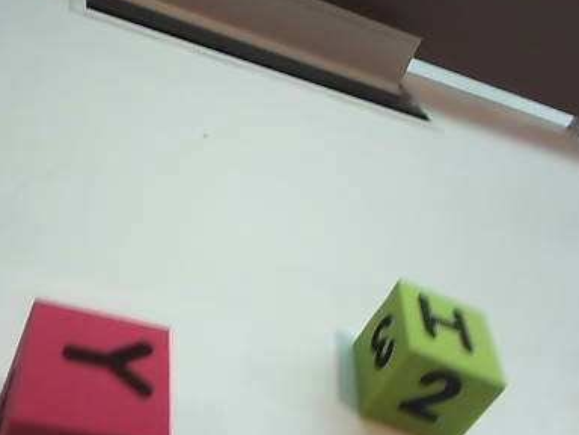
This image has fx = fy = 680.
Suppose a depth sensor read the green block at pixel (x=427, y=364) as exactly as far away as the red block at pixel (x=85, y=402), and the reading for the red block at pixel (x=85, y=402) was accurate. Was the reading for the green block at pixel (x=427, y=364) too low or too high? too low
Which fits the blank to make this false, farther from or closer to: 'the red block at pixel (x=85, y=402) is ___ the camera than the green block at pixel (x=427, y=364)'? farther from
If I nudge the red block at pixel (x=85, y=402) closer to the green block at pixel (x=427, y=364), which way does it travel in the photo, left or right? right
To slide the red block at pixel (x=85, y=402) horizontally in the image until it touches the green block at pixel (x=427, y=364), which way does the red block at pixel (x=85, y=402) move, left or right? right
